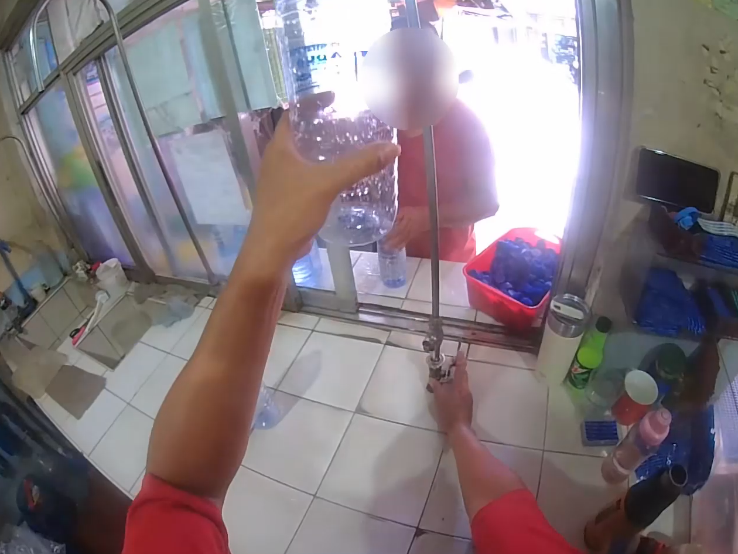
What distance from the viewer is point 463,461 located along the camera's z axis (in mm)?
531

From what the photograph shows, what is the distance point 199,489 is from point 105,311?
1.28 metres

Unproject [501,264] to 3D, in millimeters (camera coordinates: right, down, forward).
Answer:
(354, -36, 921)

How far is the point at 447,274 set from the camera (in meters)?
1.07

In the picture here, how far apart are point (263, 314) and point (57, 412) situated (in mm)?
1038

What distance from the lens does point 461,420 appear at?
0.62 m

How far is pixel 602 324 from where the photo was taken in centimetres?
57.2

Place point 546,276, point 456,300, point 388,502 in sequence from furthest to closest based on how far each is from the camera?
point 456,300 → point 546,276 → point 388,502

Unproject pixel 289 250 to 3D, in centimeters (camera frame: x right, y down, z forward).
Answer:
(-5.6, -1.9, 25.1)

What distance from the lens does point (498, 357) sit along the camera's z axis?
79.3 cm

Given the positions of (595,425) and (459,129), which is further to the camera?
(459,129)

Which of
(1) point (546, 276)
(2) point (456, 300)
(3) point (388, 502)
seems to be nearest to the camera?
(3) point (388, 502)

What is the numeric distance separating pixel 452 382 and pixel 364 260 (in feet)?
1.91

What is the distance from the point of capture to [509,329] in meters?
0.83

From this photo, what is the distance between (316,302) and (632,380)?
2.707 ft

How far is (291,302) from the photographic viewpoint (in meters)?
1.01

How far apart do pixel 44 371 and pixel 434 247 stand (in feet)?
4.68

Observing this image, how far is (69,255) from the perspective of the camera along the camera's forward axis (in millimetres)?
1329

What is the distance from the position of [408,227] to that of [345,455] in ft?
1.80

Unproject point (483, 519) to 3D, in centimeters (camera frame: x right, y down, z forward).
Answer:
(15.4, 30.6, 36.9)

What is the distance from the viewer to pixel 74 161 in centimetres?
115.1

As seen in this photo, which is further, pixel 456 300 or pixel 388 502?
pixel 456 300
